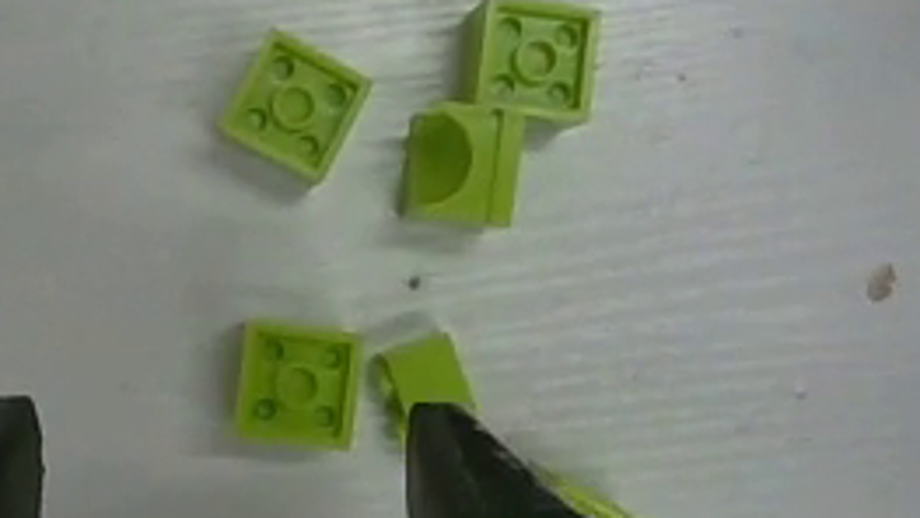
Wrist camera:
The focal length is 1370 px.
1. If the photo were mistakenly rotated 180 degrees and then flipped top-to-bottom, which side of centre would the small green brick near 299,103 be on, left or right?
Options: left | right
right
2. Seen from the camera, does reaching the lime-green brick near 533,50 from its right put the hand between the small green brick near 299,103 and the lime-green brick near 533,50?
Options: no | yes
no
